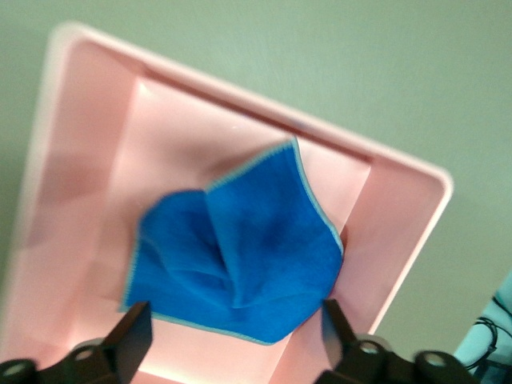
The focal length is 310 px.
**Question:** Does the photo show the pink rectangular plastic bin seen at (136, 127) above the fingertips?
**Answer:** yes

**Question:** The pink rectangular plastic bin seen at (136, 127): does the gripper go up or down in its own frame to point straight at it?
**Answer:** up

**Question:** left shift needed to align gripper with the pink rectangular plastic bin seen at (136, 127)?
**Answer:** yes

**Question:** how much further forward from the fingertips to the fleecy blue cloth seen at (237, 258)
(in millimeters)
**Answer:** 108 mm

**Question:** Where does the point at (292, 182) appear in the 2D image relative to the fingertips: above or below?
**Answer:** above

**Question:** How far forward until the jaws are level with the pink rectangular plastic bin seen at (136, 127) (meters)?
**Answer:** 0.118 m

